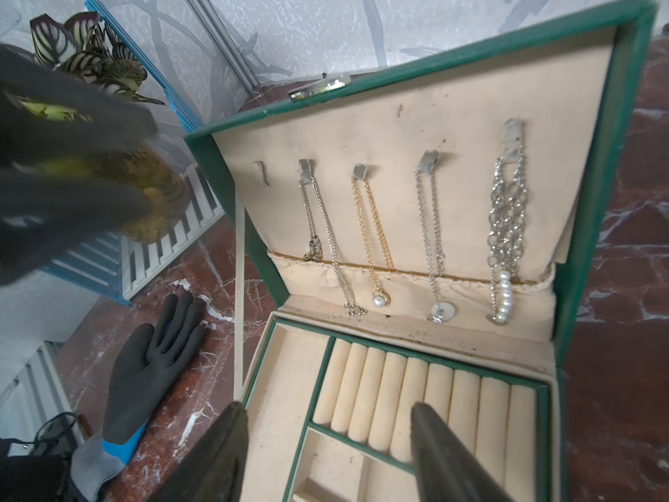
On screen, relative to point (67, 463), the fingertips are higher.
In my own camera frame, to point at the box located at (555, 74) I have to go up.
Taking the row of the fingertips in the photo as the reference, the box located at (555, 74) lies above it.
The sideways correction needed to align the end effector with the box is 8.5 cm right.
